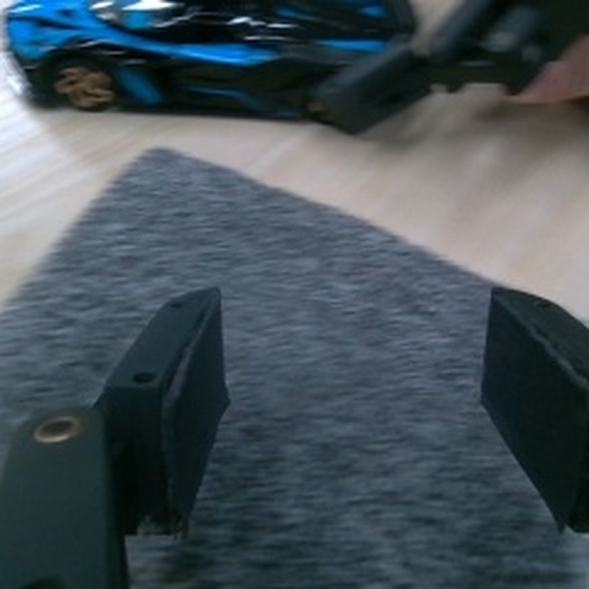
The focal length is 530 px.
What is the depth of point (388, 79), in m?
0.184
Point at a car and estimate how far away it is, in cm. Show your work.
Position in the image: (197, 55)
Opposite edges: (8, 58), (359, 58)
Size in pixels = 359 − 8 = 351 px
Real size ≈ 12.2 cm
Depth = focal length × real size ÷ size in pixels = 530 × 12.2 ÷ 351 = 18.4 cm
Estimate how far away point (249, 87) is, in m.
0.190
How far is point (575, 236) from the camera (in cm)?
19.5
